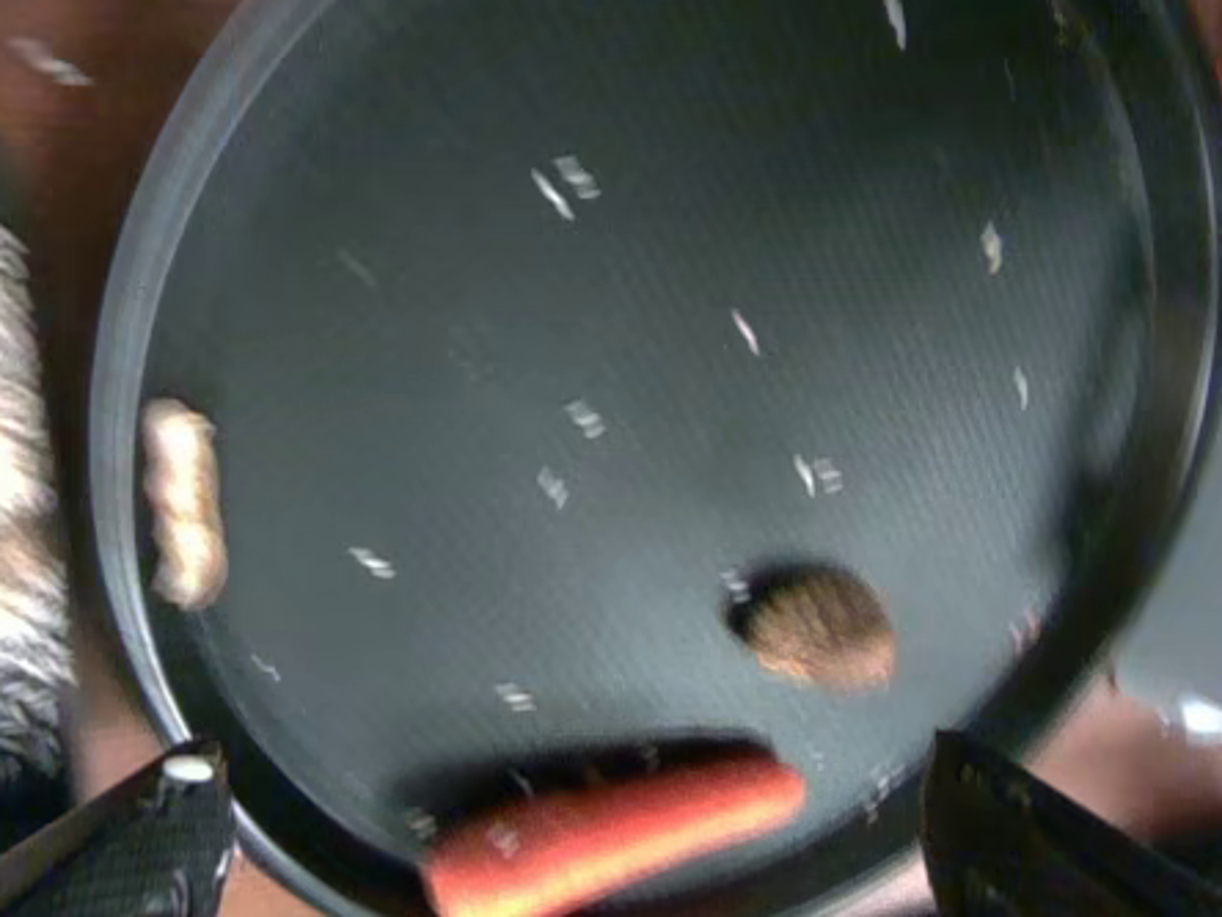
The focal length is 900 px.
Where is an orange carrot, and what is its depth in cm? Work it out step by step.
Position in the image: (535, 860)
Endpoints: (595, 788), (634, 882)
Apparent span = √((634 - 595)² + (882 - 788)²) = 102 px
Real span ≈ 3.0 cm
Distance = focal length × real span / apparent span = 900 × 3.0 / 102 = 26.5 cm
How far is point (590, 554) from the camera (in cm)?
26.6
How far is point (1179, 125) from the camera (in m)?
0.28
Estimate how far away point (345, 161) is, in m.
0.21
